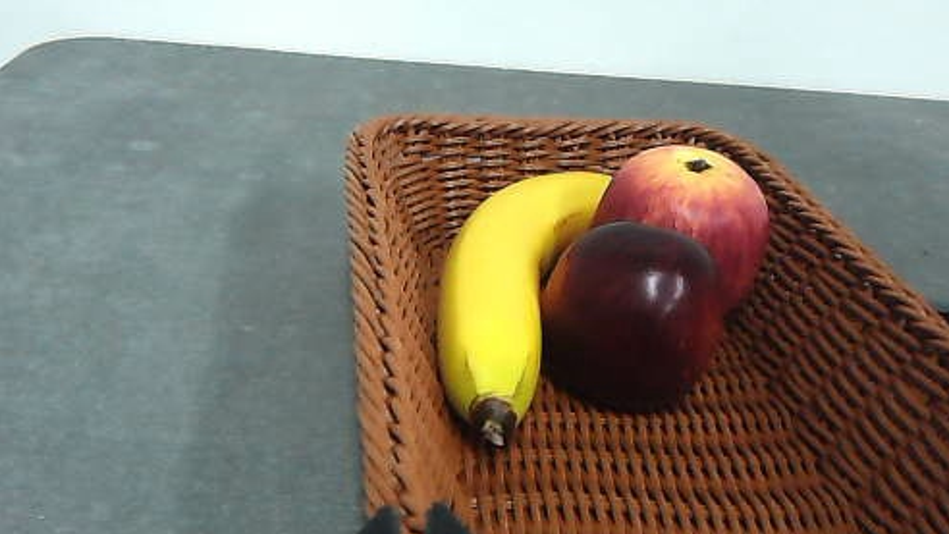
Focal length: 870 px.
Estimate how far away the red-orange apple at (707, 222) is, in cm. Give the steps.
Actual size ≈ 6.8 cm
Endpoints: (623, 164), (763, 261)
Size in the image = √((763 − 623)² + (261 − 164)²) = 170 px
Depth = focal length × actual size ÷ size in the image = 870 × 6.8 ÷ 170 = 34.8 cm
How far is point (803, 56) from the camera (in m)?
0.717
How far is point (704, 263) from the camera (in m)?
0.311
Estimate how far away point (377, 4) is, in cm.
69.3
